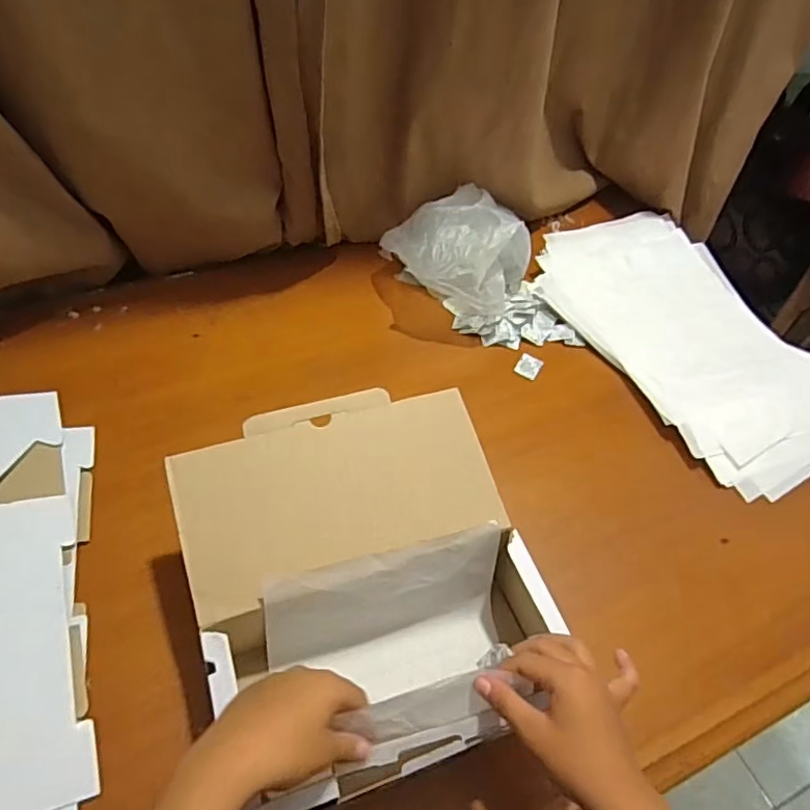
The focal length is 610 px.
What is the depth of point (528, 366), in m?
0.81
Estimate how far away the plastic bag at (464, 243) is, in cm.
85.3
